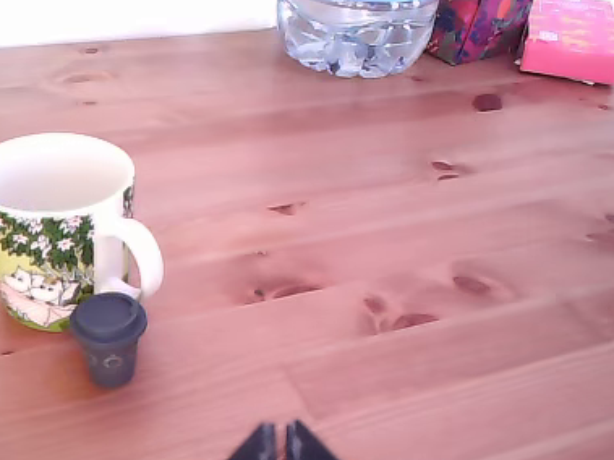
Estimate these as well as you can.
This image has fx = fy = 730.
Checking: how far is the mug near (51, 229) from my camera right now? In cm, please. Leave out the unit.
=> 31
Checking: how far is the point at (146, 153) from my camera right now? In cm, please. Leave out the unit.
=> 49
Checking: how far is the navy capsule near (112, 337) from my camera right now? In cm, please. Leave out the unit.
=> 30
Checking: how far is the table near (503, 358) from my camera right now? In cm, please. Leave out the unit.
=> 38
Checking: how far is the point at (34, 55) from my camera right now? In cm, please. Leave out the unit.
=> 58
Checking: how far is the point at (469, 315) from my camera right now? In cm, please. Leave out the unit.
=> 40
